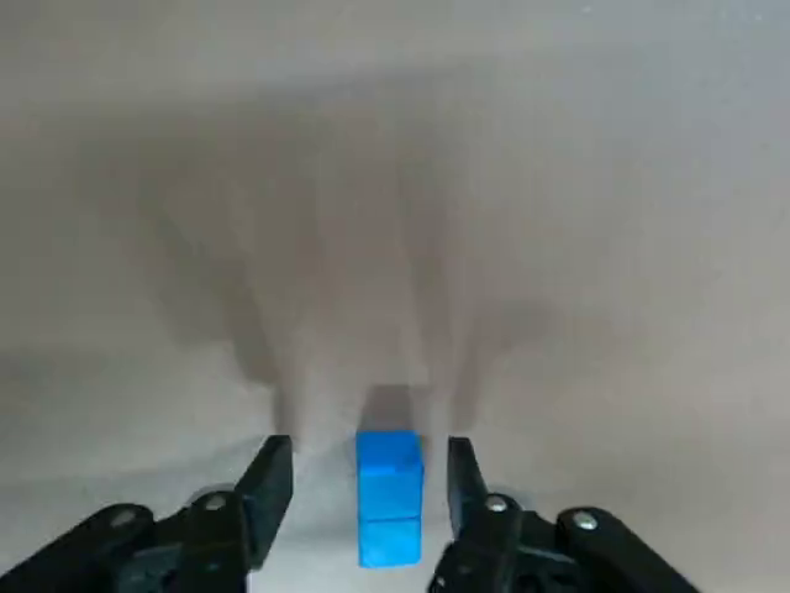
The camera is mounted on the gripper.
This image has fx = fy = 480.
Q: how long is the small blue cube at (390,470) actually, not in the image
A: 4.2cm
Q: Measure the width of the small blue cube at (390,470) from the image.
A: 1.9cm
